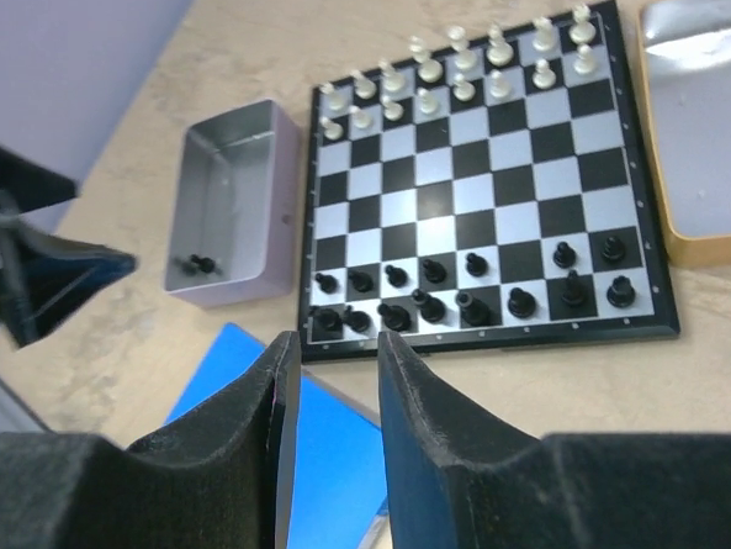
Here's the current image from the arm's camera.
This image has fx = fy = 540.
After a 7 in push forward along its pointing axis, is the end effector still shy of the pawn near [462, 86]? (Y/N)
Y
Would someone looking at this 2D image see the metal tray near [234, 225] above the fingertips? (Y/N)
Y
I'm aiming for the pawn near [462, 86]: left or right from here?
right
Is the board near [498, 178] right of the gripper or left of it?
right
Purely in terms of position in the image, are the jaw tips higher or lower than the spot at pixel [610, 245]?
lower
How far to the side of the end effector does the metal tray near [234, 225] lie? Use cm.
left 11.0
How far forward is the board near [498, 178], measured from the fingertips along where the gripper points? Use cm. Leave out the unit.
24.8
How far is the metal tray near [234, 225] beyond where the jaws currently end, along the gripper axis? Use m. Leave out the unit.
0.309
